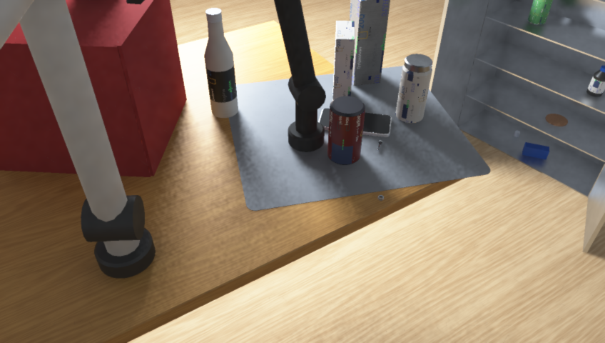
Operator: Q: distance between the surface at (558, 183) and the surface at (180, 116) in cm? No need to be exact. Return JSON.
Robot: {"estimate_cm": 166}
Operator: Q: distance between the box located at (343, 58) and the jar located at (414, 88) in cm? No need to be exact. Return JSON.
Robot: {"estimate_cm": 16}
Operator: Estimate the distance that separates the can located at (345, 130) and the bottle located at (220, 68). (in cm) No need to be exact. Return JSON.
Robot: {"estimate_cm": 30}
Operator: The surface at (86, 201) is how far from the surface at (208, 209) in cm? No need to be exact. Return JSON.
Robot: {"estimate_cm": 22}
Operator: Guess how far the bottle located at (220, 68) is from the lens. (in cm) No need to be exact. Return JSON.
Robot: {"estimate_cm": 103}
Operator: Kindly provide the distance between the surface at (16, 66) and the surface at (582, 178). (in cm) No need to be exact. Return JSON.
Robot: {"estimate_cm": 209}
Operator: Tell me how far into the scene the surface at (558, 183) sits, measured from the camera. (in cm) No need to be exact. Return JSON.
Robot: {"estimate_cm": 210}
